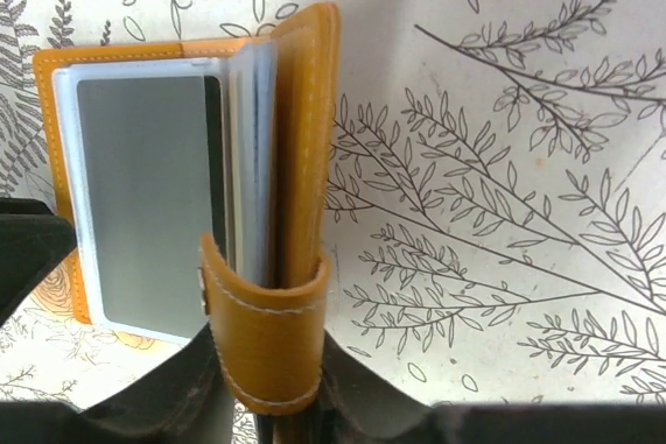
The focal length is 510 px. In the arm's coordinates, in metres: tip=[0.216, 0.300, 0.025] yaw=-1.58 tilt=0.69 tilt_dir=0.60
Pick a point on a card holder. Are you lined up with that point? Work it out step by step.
Card holder: at (267, 322)
Where the gripper would land if lowered vertically: (292, 295)
Offset right in the picture ≈ 0.029 m (as if seen from straight overhead; perspective puts the point's pixel left of the landing spot)
Offset up in the picture ≈ 0.030 m (as if seen from straight overhead; perspective puts the point's pixel below the landing spot)
Picture right, in the arm's axes = (cos(yaw), sin(yaw)) = (cos(-1.58), sin(-1.58)) = (-0.009, -1.000)
Picture up, in the arm's axes = (-sin(yaw), cos(yaw)) = (1.000, -0.009)
Move = offset right × picture right + offset up × picture up = 0.029 × (-0.009, -1.000) + 0.030 × (1.000, -0.009) = (0.030, -0.029) m
Target = tip + move = (0.216, 0.300) + (0.030, -0.029) = (0.246, 0.271) m
Length of the move = √(0.030² + (-0.029)²) = 0.042 m
Lined up (within 0.02 m)? 0.042 ≥ 0.02, so no
